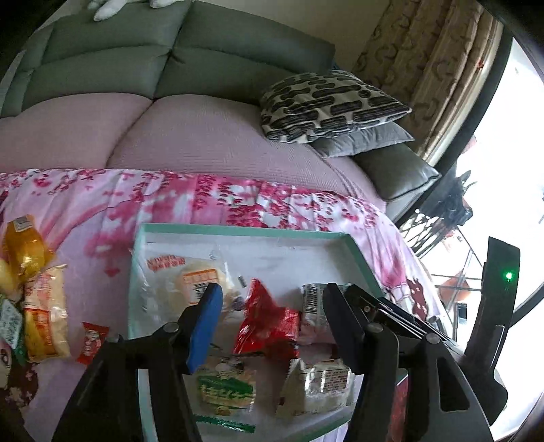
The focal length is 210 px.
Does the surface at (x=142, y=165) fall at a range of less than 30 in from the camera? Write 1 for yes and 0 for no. 1
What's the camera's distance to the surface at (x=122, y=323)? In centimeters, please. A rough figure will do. ~14 cm
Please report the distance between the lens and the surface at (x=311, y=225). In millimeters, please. ~343 mm
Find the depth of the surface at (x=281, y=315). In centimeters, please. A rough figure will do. ~16 cm
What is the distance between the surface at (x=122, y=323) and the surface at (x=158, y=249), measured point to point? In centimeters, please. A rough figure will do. ~9 cm
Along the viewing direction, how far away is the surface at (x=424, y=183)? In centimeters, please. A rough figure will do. ~60 cm
